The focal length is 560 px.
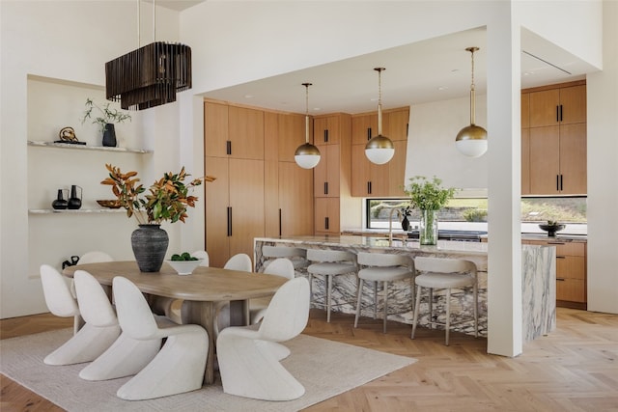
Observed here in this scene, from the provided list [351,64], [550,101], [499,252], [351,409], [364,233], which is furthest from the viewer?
[364,233]

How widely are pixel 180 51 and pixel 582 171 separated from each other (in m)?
4.80

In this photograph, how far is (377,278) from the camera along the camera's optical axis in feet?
16.9

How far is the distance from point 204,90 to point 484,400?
504 cm

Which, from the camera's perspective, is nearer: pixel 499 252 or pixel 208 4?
pixel 499 252

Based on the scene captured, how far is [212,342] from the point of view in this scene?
12.5ft

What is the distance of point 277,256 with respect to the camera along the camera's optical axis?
20.3ft

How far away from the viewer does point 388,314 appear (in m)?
5.66

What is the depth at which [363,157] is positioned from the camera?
28.7 ft

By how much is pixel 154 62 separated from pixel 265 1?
99.3 inches

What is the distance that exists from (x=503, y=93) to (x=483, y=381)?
2.18m

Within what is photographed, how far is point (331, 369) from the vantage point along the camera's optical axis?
4.11 metres

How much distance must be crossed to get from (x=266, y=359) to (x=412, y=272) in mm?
2186

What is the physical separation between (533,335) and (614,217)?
76.7 inches

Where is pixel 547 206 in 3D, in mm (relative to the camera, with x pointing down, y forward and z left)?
(12, 7238, -3065)

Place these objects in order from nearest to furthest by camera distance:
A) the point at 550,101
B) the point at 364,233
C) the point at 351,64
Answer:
the point at 351,64
the point at 550,101
the point at 364,233

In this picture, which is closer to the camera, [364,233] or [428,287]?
[428,287]

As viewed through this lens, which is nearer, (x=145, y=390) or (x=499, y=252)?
(x=145, y=390)

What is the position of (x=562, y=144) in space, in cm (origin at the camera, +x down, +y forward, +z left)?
(-73, 664, -299)

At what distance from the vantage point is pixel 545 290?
5074 mm

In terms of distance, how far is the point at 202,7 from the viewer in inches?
278

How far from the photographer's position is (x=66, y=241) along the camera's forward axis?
269 inches

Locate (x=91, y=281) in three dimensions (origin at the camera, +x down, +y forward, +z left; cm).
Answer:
(51, 377, 146)
